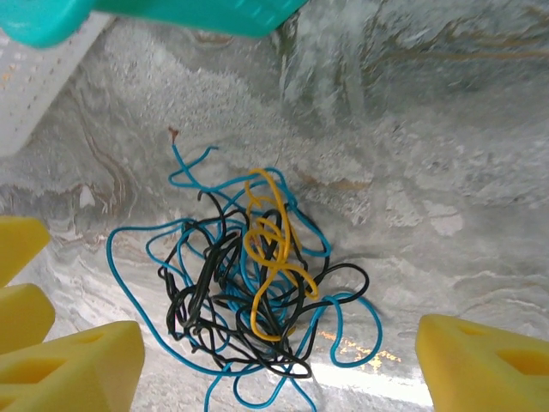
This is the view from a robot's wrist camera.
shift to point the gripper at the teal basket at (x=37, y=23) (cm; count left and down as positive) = 6, -8
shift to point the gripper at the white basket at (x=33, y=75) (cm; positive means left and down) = 18, -6
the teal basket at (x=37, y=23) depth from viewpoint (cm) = 9
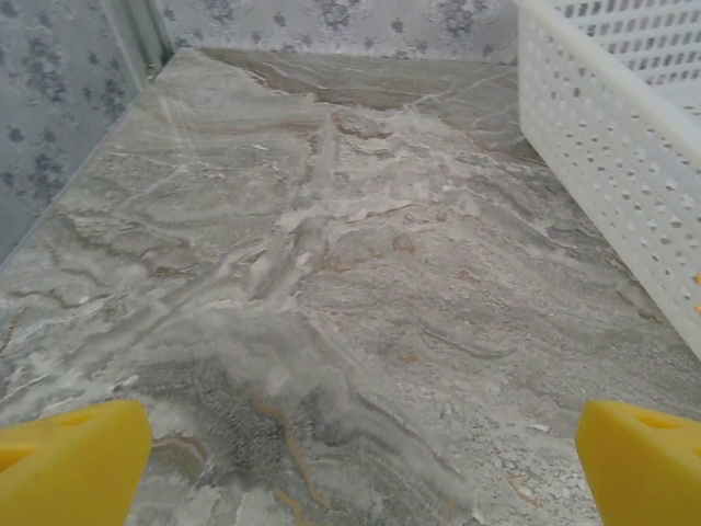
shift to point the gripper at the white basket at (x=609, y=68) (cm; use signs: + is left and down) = -11, -7
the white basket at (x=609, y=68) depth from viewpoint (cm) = 18
